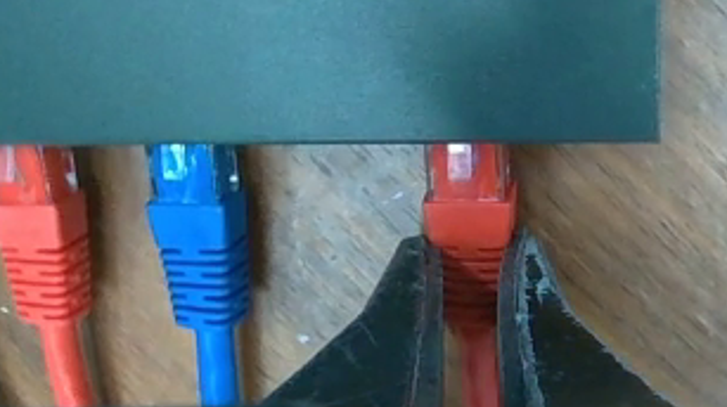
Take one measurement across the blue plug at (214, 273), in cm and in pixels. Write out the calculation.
Real size ≈ 1.3 cm
Opposite edges: (167, 276), (250, 272)
Size in pixels = √((250 − 167)² + (276 − 272)²) = 83 px
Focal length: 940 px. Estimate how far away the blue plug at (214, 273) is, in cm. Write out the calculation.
Depth = focal length × real size ÷ size in pixels = 940 × 1.3 ÷ 83 = 14.7 cm
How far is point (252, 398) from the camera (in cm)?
16.5
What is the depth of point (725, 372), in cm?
15.1
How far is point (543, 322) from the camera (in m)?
0.102
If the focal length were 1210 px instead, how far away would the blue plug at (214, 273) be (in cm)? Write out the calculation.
Depth = focal length × real size ÷ size in pixels = 1210 × 1.3 ÷ 83 = 19.0 cm
